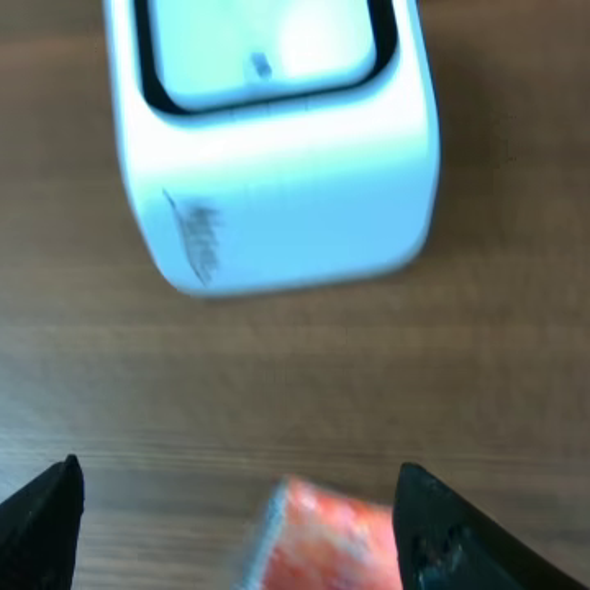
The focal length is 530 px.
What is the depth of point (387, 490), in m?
0.161
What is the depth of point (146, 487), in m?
0.171
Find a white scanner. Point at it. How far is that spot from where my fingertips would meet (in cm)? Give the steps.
Where the fingertips would meet: pixel (236, 488), depth ≈ 9.5 cm
White scanner: pixel (277, 123), depth ≈ 14.9 cm
Forward = object depth − fingertip depth = 14.9 − 9.5 = 5.4 cm
Right of the fingertips ≈ 1.1 cm
Down from the fingertips ≈ -8.2 cm
Distance = √(forward² + right² + down²) = √(5.4² + 1.1² + (-8.2)²) = 9.9 cm
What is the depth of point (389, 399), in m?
0.173
